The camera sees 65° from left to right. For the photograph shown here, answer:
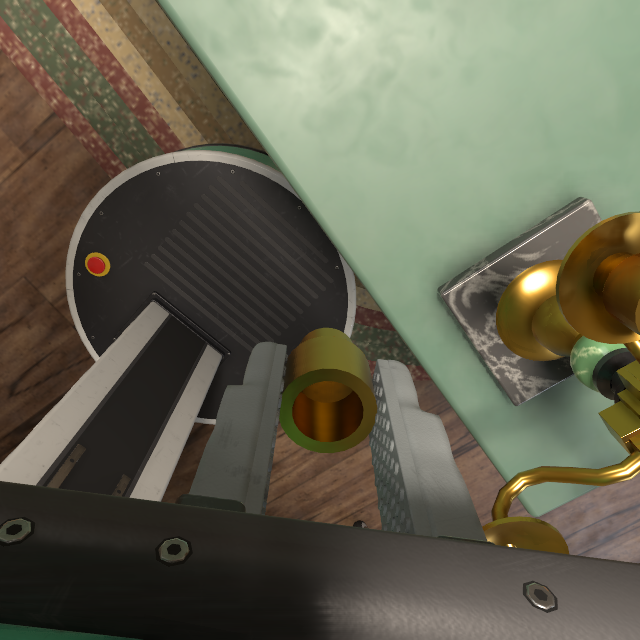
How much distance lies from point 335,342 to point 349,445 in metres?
0.032

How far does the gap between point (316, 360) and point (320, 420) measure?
0.025 meters

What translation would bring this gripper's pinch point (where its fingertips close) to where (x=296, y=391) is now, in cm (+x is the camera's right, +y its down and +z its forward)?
(-0.9, 0.2, -2.1)

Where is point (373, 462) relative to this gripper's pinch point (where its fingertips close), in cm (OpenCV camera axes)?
(1.2, 2.1, -2.5)

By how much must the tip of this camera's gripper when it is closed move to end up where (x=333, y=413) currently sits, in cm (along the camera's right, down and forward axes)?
(0.2, 1.2, 0.0)

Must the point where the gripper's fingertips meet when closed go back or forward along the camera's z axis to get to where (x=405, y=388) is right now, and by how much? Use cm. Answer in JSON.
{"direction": "back", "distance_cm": 2.0}

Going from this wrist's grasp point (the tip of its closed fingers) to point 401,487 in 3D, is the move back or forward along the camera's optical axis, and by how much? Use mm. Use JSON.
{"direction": "back", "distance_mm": 57}

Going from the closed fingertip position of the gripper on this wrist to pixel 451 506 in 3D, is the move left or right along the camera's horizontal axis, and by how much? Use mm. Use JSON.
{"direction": "right", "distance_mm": 24}

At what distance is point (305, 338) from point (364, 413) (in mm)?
41

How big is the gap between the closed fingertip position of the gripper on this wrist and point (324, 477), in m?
1.396

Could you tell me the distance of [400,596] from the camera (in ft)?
0.215

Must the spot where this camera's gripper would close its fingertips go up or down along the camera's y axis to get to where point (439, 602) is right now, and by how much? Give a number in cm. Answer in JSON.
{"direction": "down", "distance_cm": 1.8}

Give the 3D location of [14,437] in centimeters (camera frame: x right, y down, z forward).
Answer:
(-88.0, 33.8, 144.0)

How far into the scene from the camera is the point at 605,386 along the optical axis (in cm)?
30.3

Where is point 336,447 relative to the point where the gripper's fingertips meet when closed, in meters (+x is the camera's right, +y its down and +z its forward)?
(0.003, 0.019, -0.013)

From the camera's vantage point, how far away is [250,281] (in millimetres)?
970

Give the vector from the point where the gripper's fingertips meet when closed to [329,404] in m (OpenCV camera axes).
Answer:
(0.001, 0.010, 0.005)

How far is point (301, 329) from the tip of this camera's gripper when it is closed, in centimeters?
84.7

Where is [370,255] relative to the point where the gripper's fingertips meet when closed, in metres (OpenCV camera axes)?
(0.039, -0.072, 0.245)

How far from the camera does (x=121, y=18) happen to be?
103.8cm
